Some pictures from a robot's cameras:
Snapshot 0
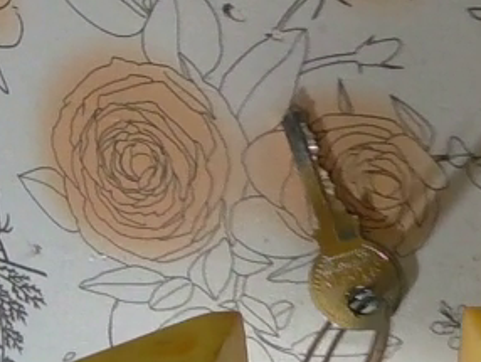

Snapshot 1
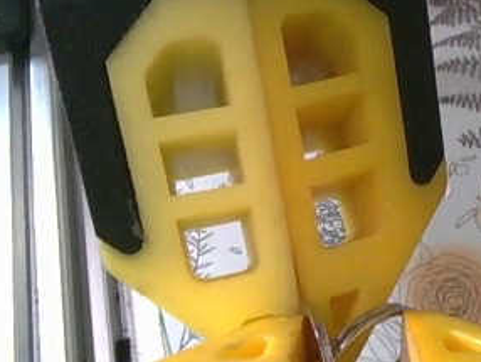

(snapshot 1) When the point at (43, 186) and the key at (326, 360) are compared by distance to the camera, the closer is the key at (326, 360).
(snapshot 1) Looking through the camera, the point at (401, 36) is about 3.5 inches away.
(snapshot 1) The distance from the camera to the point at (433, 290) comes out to 10.2 inches.
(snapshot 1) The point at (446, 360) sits 2.9 inches from the camera.
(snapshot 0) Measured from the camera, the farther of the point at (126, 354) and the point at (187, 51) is the point at (187, 51).
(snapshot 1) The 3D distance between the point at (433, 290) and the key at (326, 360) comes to 7.0 inches.
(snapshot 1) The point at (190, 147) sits 3.6 inches from the camera.
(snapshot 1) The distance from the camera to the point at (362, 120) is 3.7 inches.
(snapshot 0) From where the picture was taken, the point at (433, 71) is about 3.9 inches away.
